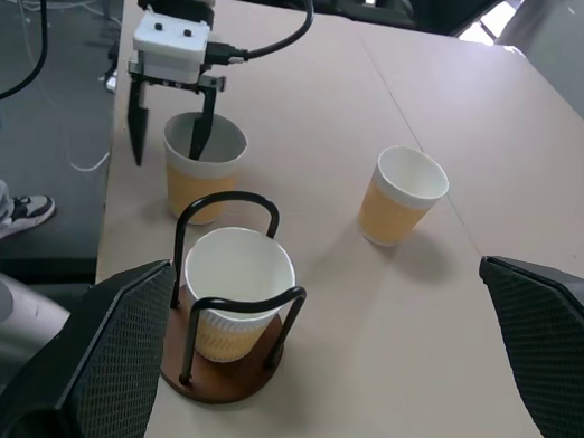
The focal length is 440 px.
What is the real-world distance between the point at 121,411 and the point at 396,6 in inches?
47.53

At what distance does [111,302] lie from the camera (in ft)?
0.242

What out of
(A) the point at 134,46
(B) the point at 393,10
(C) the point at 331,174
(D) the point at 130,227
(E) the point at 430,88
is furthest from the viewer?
(B) the point at 393,10

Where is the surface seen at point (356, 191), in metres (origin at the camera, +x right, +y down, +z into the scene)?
(0.072, -0.031, 0.510)

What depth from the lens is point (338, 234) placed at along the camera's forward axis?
46.1cm

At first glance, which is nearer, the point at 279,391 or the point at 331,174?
the point at 279,391

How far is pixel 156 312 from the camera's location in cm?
9.1

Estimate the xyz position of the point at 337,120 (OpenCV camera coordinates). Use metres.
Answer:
(0.059, -0.131, 0.594)

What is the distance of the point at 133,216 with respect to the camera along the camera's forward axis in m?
0.411

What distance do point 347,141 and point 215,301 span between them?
1.199 ft

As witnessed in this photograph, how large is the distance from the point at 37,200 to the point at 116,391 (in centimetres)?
128.4

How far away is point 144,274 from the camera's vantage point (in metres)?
0.087

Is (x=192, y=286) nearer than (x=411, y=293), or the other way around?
(x=192, y=286)

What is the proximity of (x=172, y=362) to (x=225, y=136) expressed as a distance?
0.195 metres

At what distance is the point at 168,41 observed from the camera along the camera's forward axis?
11.51 inches

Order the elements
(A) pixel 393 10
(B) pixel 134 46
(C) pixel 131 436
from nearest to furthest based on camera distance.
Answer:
(C) pixel 131 436, (B) pixel 134 46, (A) pixel 393 10

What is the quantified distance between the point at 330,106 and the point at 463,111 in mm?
230

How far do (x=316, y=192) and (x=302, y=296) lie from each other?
0.239 m

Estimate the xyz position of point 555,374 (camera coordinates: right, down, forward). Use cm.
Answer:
(4.6, 2.7, 7.8)

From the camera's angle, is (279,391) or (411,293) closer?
(279,391)

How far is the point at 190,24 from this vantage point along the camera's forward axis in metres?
0.314

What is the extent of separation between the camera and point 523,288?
0.291ft

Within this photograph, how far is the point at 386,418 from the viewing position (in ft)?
1.153
